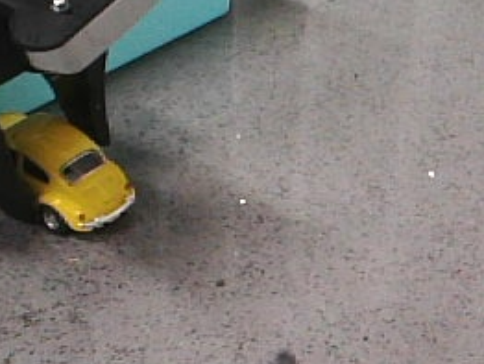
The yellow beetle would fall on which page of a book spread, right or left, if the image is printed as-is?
left
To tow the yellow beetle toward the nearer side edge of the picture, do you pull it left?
yes
